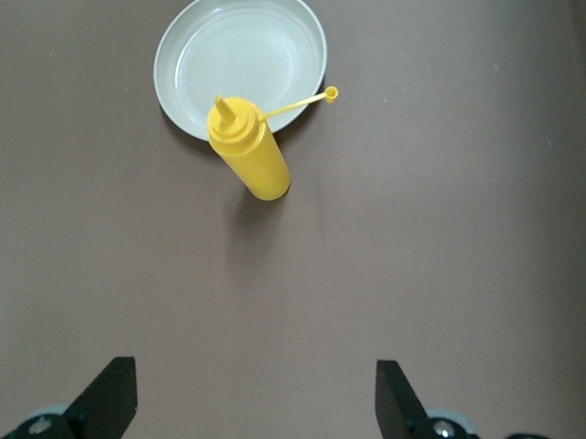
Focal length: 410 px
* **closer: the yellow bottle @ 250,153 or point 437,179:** The yellow bottle @ 250,153
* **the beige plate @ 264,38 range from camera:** 18.8 inches
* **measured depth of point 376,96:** 17.8 inches
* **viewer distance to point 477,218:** 16.3 inches
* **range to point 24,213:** 18.8 inches
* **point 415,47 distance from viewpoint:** 18.1 inches
